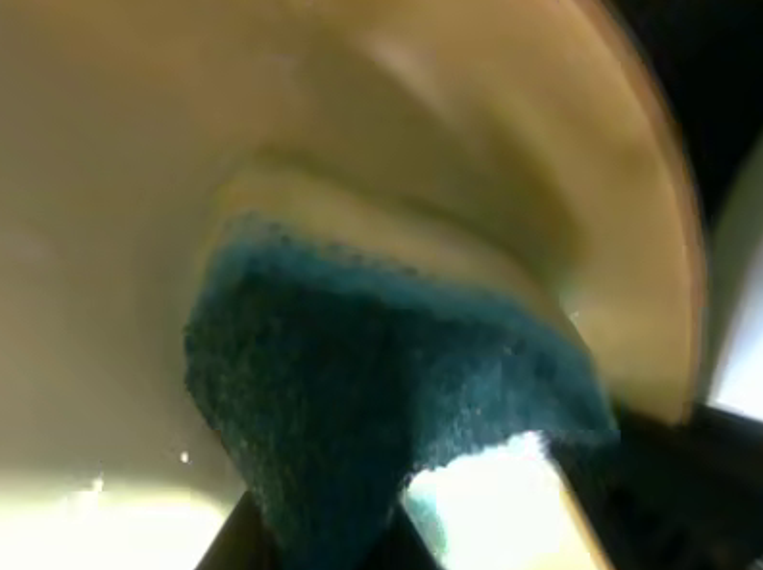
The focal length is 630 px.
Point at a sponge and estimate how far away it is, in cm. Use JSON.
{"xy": [375, 361], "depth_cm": 7.3}
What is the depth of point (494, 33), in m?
0.069
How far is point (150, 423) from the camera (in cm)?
8.7
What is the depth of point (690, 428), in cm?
9.1
